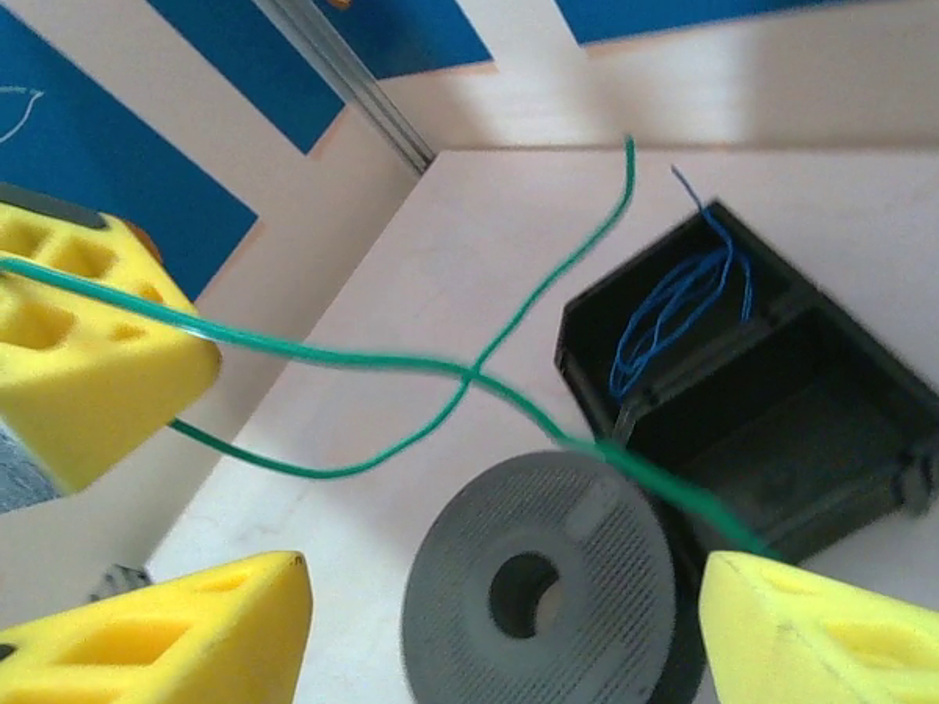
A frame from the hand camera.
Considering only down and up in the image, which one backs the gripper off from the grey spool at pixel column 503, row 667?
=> Up
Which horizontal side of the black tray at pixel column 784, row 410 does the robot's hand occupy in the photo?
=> Left
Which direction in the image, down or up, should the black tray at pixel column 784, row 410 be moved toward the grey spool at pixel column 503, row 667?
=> Down
